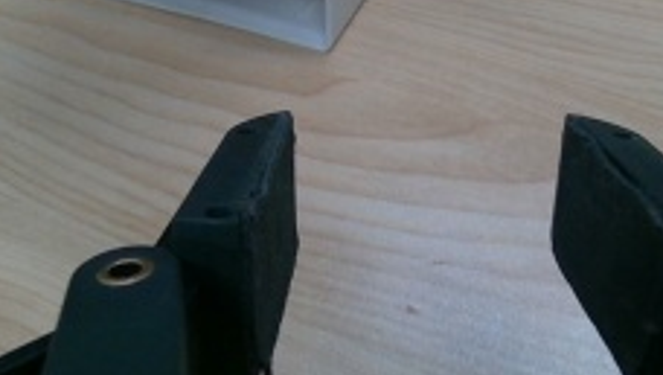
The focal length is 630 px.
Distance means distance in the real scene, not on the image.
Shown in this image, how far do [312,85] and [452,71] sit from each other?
49mm

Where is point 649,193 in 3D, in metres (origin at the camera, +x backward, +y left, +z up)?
(-0.076, -0.040, -0.001)

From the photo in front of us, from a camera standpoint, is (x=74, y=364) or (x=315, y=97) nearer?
(x=74, y=364)

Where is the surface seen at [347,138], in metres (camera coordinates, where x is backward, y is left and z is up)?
(-0.203, -0.005, 0.016)

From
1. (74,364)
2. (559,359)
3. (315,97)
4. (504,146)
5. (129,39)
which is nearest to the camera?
(74,364)

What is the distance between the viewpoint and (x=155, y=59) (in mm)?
235

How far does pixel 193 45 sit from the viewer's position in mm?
237

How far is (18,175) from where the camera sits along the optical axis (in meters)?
0.210

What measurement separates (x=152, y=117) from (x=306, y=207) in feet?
0.220

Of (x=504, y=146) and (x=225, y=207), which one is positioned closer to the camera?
(x=225, y=207)

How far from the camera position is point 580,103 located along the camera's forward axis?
0.200 metres

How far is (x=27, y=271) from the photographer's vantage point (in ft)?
0.618

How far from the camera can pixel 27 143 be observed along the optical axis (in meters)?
0.218

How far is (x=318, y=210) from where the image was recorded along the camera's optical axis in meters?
0.188

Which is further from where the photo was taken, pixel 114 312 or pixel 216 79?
pixel 216 79

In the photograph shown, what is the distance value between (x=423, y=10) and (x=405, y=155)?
7.0cm

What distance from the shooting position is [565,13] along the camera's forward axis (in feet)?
0.741

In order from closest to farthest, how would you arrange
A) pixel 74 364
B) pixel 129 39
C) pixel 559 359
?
pixel 74 364, pixel 559 359, pixel 129 39

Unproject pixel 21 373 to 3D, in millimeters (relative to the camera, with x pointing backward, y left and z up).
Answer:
(-71, 33, -20)

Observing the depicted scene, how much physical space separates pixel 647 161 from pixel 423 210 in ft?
0.334

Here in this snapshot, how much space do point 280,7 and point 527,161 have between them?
112mm

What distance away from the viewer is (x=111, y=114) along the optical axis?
22.1 centimetres

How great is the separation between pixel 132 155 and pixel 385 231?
0.087m
